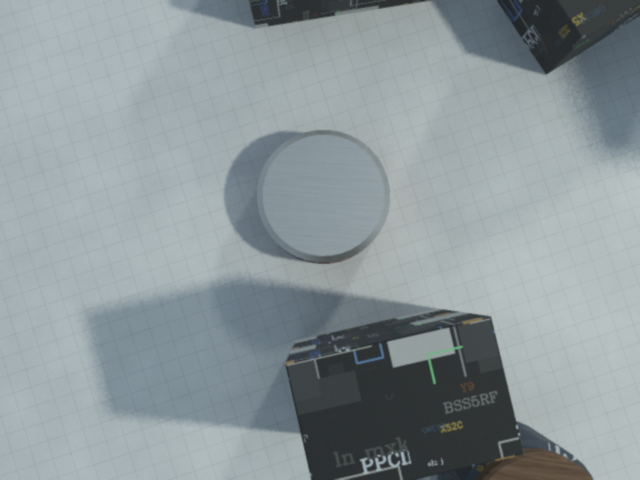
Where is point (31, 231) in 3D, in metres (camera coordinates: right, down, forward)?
(-0.194, -0.006, 0.541)

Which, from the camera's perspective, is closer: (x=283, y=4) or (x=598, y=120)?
(x=283, y=4)

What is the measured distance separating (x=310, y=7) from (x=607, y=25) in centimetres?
18.5

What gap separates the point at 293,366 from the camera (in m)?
0.367

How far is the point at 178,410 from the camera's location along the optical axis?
533mm

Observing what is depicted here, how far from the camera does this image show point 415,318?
48.1cm

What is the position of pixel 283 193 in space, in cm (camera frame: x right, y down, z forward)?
(-2.3, -2.9, 50.7)

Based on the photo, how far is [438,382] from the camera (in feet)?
1.203

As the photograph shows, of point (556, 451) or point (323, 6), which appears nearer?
point (556, 451)

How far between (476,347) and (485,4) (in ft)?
0.926

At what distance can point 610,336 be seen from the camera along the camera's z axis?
21.13 inches

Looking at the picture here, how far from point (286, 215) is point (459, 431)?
194 millimetres

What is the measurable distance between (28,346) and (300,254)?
0.638ft

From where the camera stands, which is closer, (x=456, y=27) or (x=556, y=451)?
(x=556, y=451)

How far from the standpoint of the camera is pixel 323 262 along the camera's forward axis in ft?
1.672

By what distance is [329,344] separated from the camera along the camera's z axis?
42.5 cm

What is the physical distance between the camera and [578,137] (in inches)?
21.47
